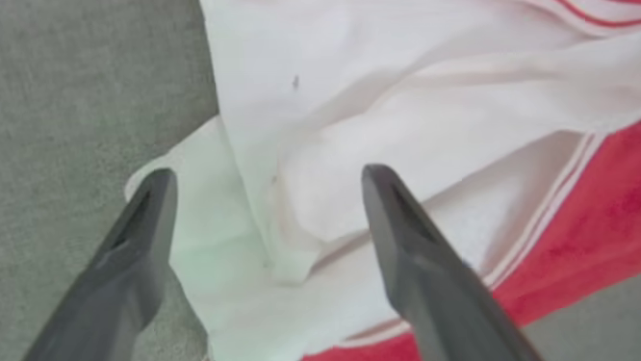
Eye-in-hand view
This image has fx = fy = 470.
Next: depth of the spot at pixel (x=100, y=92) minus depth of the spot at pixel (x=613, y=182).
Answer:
Around -6.2cm
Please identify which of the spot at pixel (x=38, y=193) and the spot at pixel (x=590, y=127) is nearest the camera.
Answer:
The spot at pixel (x=38, y=193)
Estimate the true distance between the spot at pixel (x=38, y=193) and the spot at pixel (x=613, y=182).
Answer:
Around 20.8cm
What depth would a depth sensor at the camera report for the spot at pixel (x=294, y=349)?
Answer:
Around 15.3cm
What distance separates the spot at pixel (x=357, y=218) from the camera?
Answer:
Around 15.1cm
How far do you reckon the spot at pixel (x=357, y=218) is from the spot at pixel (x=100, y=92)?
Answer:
Around 8.7cm
